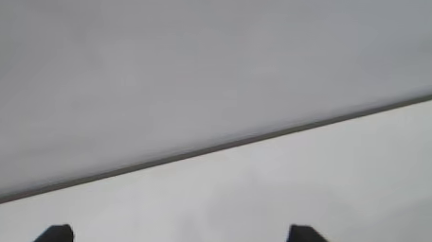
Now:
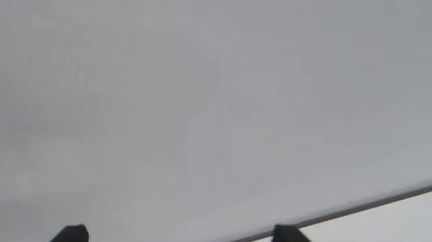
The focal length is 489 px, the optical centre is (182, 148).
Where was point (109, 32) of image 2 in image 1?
out of view
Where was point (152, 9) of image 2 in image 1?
out of view
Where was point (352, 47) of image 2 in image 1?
out of view
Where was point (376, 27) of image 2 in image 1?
out of view
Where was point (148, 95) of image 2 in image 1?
out of view
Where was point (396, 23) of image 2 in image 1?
out of view
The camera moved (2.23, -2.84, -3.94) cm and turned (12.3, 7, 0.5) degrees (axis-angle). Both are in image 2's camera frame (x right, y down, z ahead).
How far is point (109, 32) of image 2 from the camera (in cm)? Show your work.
Same point in image 1: out of view, so can't triangulate
Estimated depth ≈ 26.9 cm
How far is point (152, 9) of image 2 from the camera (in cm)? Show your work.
Same point in image 1: out of view, so can't triangulate
Estimated depth ≈ 27.0 cm
